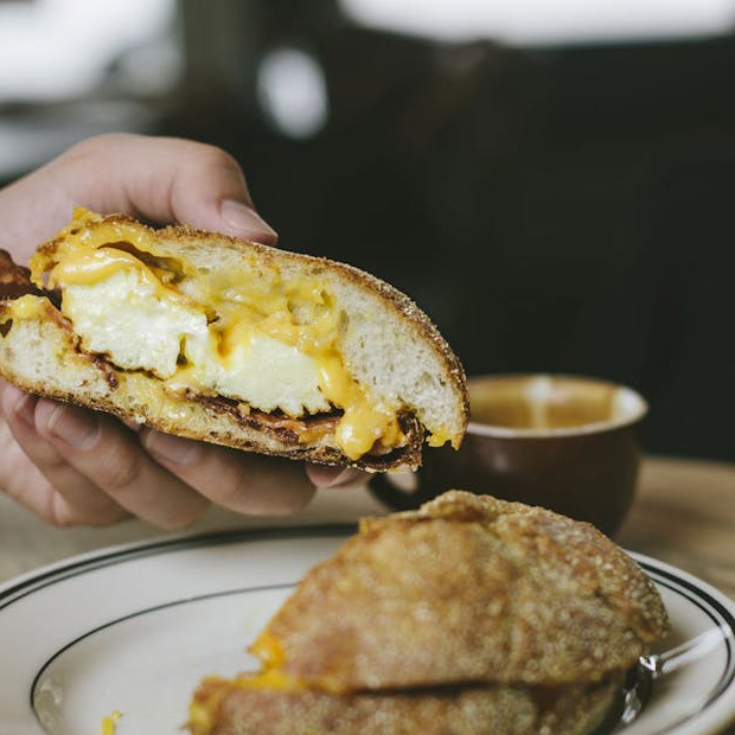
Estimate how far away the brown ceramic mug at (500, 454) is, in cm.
43.7
